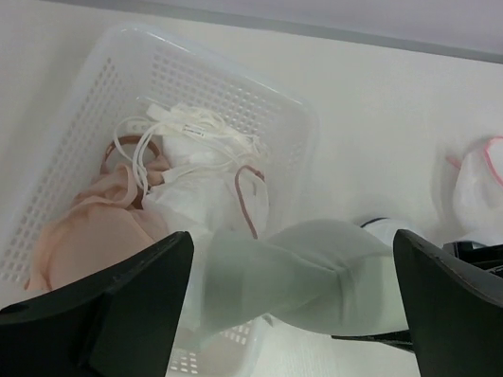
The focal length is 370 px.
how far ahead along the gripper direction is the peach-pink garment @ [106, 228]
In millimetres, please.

About 127mm along the axis.

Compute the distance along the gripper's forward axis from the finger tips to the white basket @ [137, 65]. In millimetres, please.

Looks like 318mm.

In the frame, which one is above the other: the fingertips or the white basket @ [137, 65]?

The white basket @ [137, 65] appears above the fingertips in the frame.

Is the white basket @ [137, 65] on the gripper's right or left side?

Pretty sure it's left.

